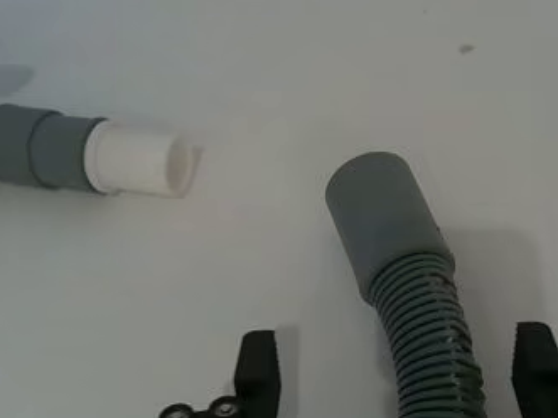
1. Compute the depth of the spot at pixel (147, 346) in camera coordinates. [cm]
18.9
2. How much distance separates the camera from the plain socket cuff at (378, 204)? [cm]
16.9
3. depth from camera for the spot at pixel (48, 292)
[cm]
20.8
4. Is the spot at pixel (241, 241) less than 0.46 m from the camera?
yes
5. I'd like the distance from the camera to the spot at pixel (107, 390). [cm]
18.5
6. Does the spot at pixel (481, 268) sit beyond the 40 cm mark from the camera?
no
